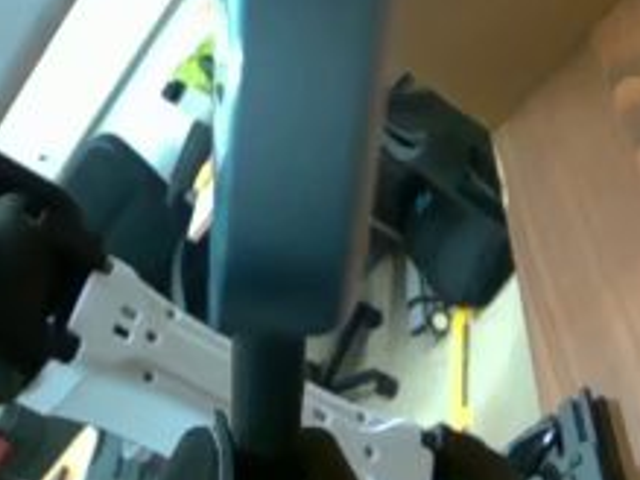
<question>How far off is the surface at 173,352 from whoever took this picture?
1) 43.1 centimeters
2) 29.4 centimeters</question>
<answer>1) 43.1 centimeters</answer>
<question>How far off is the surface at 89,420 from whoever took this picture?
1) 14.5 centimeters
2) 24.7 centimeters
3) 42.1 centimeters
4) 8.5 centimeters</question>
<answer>3) 42.1 centimeters</answer>
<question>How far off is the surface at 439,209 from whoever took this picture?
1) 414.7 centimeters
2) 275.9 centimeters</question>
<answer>2) 275.9 centimeters</answer>
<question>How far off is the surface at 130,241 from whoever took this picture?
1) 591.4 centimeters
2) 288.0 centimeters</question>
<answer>2) 288.0 centimeters</answer>
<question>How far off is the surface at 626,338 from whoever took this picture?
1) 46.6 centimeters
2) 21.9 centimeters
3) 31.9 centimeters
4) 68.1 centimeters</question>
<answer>4) 68.1 centimeters</answer>
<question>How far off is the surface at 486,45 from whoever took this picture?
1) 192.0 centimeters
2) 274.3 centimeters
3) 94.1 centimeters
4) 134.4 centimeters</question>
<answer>3) 94.1 centimeters</answer>
